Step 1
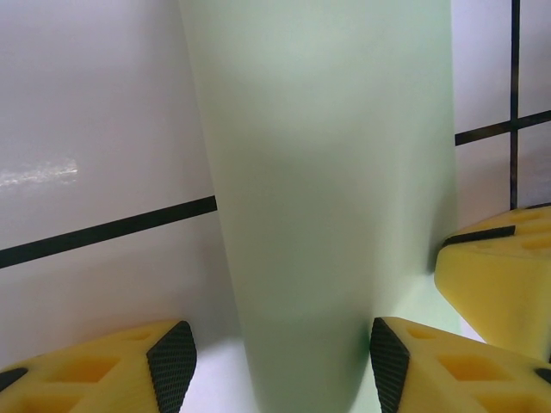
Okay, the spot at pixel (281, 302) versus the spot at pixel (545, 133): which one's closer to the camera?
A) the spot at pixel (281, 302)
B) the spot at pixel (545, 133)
A
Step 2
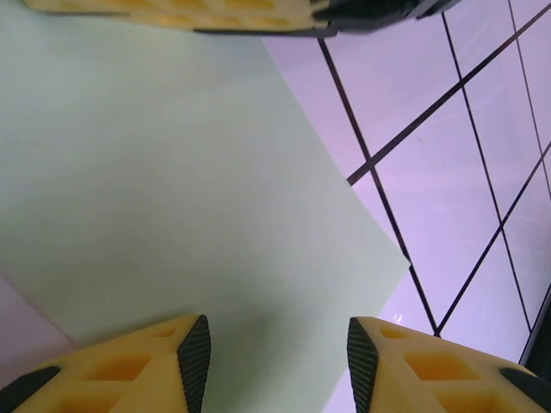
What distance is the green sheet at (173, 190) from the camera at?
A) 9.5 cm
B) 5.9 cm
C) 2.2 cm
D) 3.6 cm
A
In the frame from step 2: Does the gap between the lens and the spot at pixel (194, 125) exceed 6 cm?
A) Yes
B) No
A
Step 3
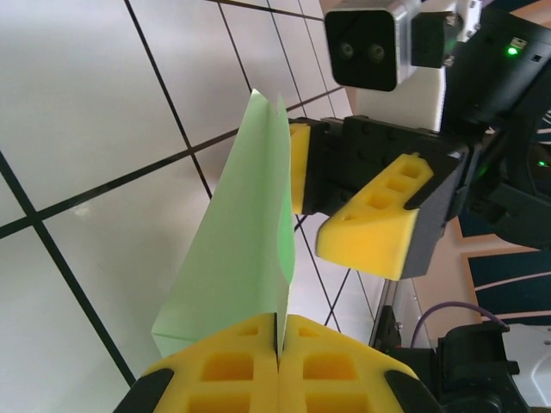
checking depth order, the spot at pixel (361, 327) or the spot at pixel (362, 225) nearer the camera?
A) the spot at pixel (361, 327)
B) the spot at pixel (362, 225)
B
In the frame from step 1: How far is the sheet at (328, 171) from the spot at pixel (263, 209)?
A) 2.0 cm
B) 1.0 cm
A
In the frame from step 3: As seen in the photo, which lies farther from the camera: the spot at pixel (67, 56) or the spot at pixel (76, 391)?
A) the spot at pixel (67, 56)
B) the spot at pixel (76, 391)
A
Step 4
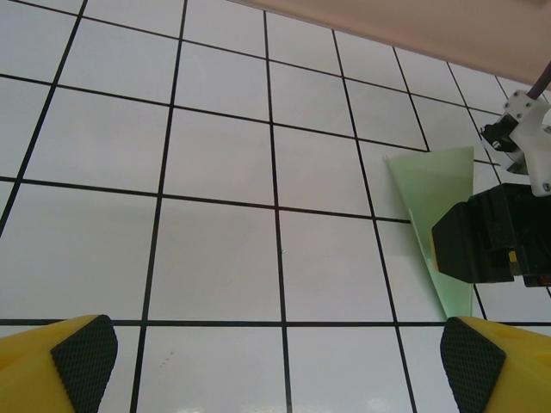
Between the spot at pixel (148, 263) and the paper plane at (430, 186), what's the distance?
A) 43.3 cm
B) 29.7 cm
B
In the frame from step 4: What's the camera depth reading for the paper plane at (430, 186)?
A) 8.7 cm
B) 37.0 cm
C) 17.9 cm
B
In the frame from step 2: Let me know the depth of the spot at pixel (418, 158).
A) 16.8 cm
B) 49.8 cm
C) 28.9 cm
A
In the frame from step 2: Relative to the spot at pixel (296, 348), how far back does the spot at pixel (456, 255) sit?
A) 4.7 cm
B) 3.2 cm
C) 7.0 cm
C
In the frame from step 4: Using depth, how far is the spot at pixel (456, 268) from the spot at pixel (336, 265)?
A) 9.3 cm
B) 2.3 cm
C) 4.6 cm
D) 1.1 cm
A
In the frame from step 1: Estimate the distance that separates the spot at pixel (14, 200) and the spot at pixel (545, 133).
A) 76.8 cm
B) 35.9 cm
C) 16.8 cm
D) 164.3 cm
C
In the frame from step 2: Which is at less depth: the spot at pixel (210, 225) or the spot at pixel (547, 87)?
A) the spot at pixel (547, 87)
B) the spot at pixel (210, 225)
B
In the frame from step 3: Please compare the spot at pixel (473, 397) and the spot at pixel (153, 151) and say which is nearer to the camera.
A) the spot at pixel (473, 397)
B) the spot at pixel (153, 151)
B
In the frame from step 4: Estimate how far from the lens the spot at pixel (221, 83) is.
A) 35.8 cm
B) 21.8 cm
A
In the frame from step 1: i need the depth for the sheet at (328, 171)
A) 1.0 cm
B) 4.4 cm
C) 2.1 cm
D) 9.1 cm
D
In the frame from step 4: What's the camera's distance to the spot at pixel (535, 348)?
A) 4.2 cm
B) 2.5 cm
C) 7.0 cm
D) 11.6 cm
C
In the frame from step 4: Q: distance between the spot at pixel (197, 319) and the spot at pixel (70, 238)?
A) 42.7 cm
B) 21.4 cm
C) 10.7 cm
C
